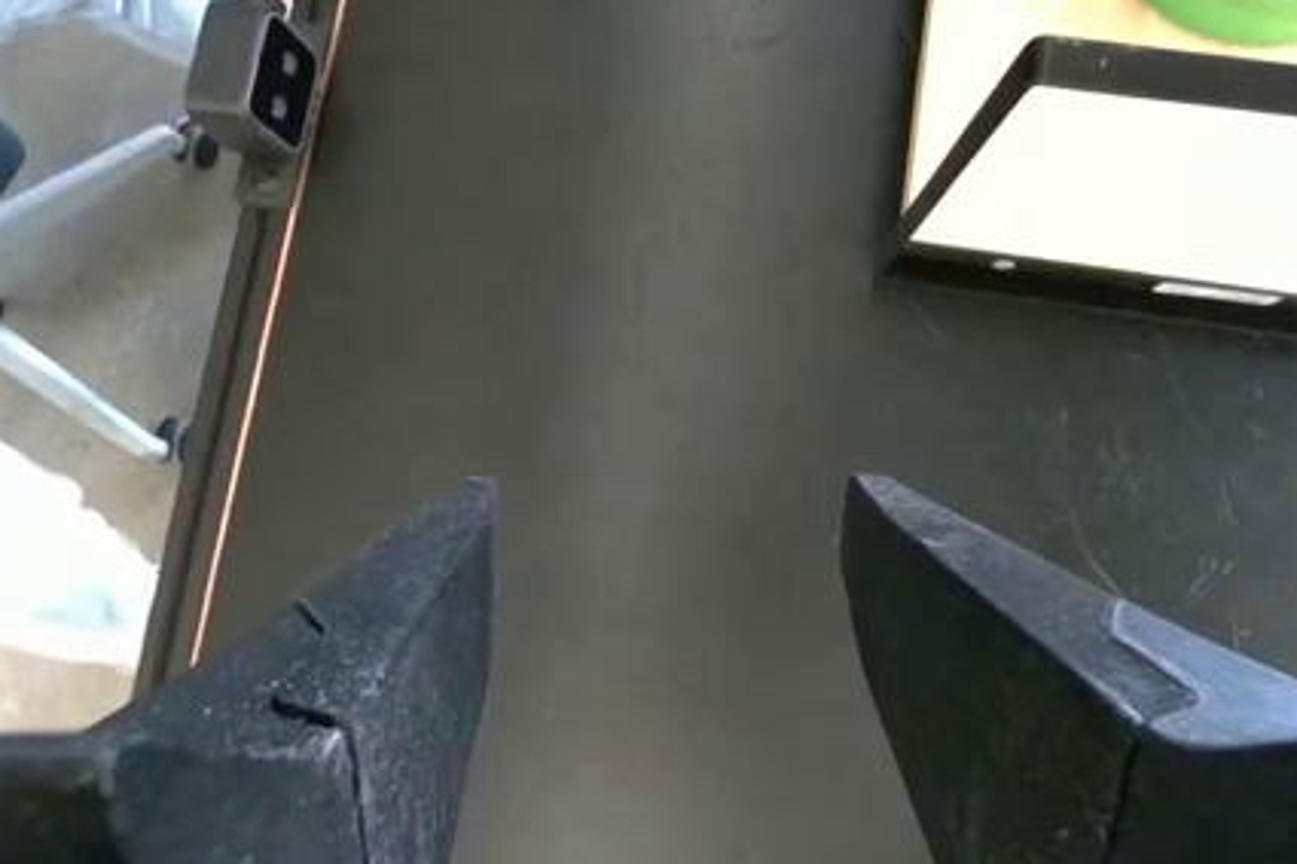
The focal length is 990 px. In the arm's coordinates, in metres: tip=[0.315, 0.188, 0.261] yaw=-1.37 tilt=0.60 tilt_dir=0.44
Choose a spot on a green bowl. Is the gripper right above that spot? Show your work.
Green bowl: pixel (1246, 4)
Going straight down, the gripper lands at: (745, 573)
Offset right in the picture ≈ 0.155 m
Offset up in the picture ≈ 0.164 m
Picture right, in the arm's axes = (cos(yaw), sin(yaw)) = (cos(-1.37), sin(-1.37)) = (0.199, -0.980)
Picture up, in the arm's axes = (-sin(yaw), cos(yaw)) = (0.980, 0.199)
Move = offset right × picture right + offset up × picture up = 0.155 × (0.199, -0.980) + 0.164 × (0.980, 0.199) = (0.192, -0.119) m
Goal = tip + move = (0.315, 0.188) + (0.192, -0.119) = (0.507, 0.069) m
Length of the move = √(0.192² + (-0.119)²) = 0.226 m
Lined up (within 0.02 m)? 0.226 ≥ 0.02, so no
